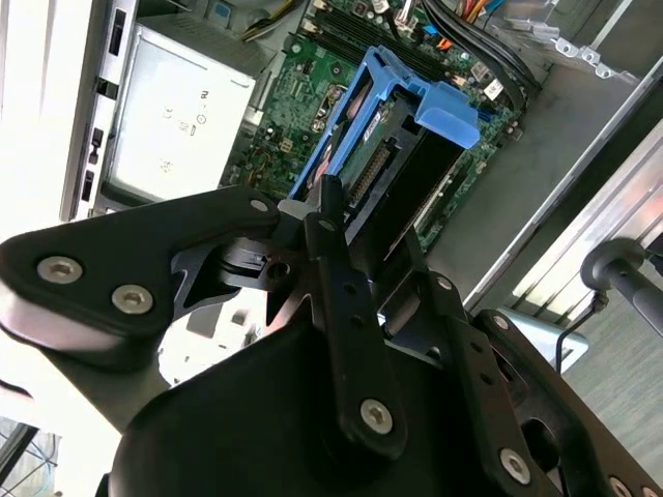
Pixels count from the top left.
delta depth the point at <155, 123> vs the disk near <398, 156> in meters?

about 0.158 meters

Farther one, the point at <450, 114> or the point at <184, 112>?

the point at <184, 112>

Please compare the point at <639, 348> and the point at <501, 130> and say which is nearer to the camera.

the point at <501, 130>

